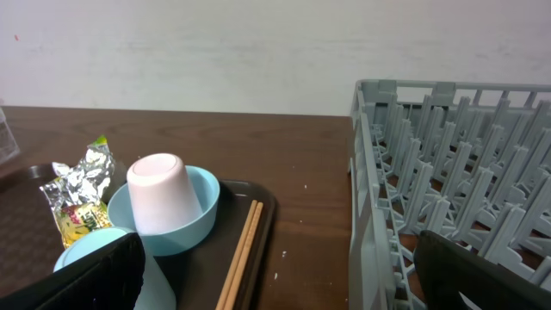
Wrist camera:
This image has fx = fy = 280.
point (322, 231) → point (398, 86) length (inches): 12.2
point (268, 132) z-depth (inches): 21.8
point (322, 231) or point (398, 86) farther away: point (398, 86)
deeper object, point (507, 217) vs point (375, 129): point (375, 129)
